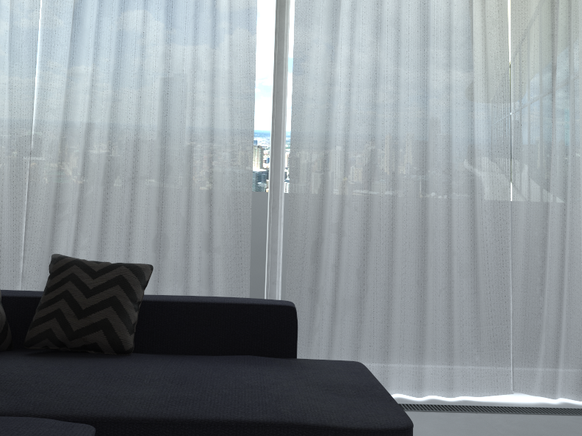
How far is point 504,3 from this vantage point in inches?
130

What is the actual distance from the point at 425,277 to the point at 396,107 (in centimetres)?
85

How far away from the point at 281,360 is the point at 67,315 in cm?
80

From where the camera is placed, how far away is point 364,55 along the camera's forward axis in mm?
3281

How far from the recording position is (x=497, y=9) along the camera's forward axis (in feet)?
10.8

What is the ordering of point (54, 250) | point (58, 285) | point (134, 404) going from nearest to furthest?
1. point (134, 404)
2. point (58, 285)
3. point (54, 250)

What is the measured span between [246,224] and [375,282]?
70 centimetres

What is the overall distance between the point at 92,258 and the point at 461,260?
183 centimetres

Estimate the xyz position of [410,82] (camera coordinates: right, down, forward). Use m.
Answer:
(0.61, -0.69, 3.30)

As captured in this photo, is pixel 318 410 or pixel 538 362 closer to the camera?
pixel 318 410

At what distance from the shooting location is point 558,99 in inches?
132

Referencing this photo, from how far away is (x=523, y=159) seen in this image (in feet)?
10.9

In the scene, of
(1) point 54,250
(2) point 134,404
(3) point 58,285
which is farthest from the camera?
(1) point 54,250

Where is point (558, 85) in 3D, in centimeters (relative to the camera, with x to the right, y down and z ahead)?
(138, -68, 335)

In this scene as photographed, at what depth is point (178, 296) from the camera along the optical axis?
2646mm

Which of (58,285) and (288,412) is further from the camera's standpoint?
(58,285)

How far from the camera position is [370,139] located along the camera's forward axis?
10.5 feet

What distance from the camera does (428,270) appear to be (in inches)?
128

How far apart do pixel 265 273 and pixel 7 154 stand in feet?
4.67

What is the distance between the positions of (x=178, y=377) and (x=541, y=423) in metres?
1.73

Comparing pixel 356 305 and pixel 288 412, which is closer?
pixel 288 412

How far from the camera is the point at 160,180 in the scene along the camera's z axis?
318 cm

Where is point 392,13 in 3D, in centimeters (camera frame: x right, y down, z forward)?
(52, -105, 327)
